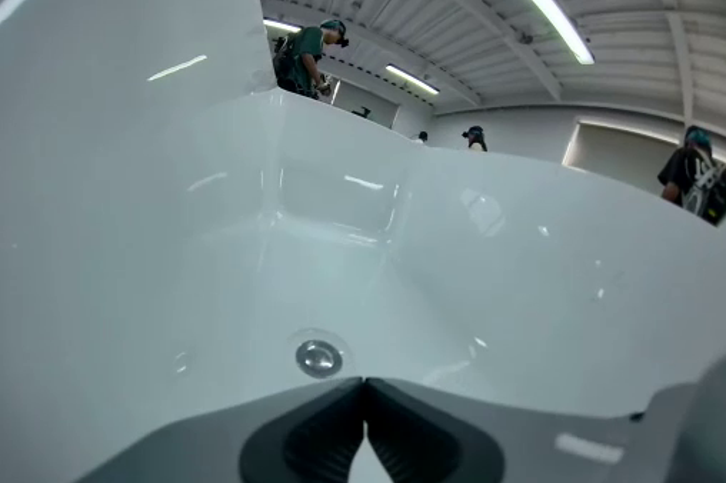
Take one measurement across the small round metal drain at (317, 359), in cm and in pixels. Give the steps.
True size ≈ 6.5 cm
Opposite edges: (296, 359), (342, 359)
Apparent size = 342 − 296 = 46 px
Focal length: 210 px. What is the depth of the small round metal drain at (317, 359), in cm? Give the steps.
Depth = focal length × true size ÷ apparent size = 210 × 6.5 ÷ 46 = 29.7 cm
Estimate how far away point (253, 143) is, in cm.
52.8
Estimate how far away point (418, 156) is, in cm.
79.5
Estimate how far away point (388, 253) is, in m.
0.76
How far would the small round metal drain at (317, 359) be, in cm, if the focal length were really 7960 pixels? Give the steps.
Depth = focal length × true size ÷ apparent size = 7960 × 6.5 ÷ 46 = 1124.8 cm
